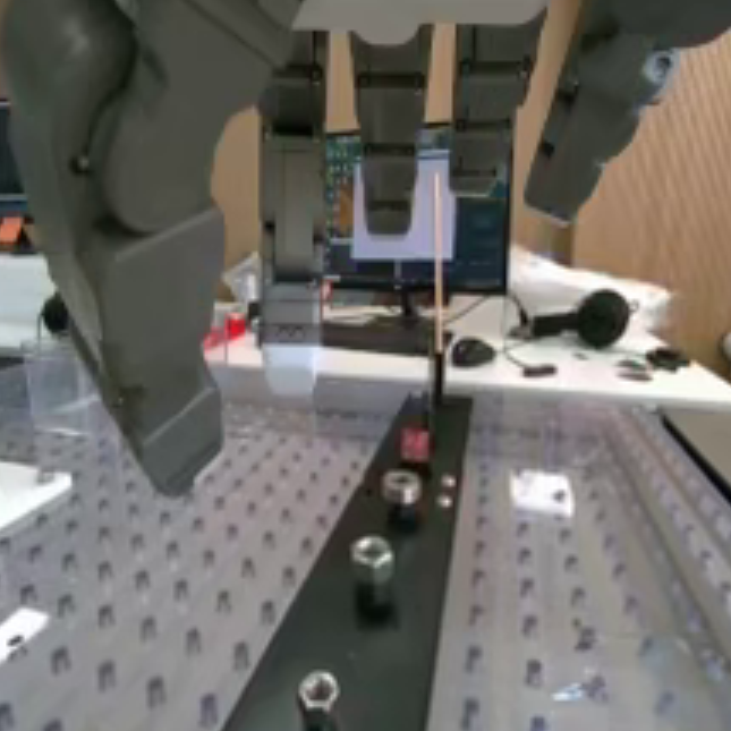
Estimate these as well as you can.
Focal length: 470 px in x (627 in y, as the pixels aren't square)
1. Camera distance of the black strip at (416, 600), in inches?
Around 8.6 inches.
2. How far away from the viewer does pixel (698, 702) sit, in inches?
Looks like 7.1 inches.
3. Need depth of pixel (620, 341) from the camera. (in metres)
Close to 1.095 metres.
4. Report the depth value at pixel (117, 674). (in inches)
Depth: 7.6 inches.
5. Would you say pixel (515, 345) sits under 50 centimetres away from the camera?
No.
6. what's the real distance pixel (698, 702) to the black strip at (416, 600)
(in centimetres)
Looks like 11.3 centimetres.
